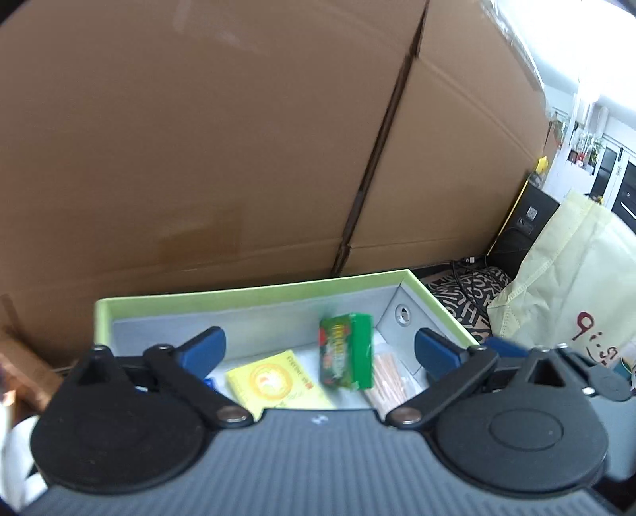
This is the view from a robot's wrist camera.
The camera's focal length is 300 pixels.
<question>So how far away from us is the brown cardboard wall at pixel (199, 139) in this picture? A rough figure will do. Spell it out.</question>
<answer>seven inches</answer>
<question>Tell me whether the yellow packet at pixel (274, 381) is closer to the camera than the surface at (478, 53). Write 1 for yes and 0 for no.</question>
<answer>1</answer>
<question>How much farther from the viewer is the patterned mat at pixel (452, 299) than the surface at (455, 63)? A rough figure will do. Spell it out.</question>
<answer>eight inches</answer>
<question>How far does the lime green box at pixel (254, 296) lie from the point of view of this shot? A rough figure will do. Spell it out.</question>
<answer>eight inches</answer>
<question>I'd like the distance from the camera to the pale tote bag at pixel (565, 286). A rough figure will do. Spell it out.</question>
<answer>twelve inches</answer>
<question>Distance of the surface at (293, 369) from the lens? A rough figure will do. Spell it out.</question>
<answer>ten inches</answer>
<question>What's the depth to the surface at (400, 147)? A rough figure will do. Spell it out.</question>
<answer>eleven inches</answer>
